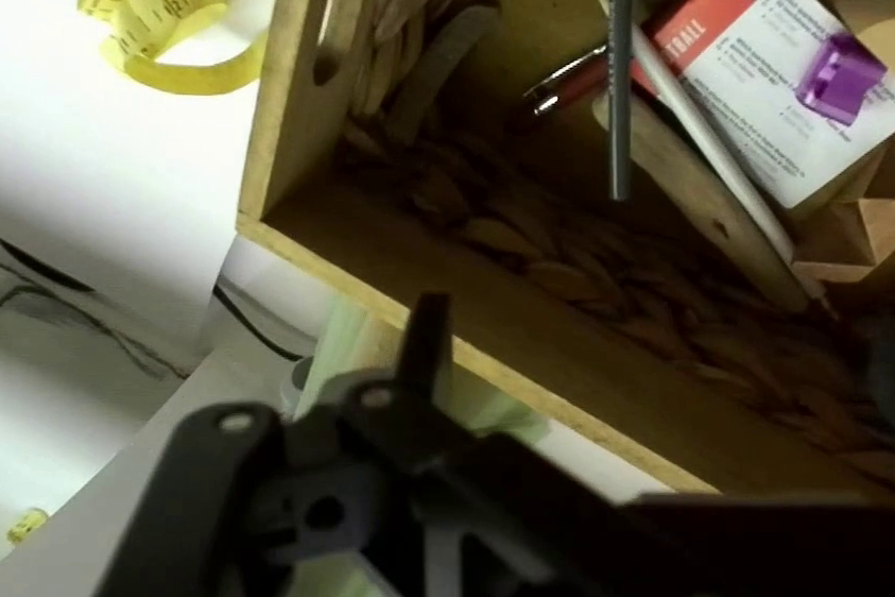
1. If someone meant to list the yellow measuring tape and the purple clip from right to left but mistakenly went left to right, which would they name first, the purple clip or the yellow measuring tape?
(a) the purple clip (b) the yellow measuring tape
(b)
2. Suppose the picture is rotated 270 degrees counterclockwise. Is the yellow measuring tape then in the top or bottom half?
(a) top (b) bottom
(a)
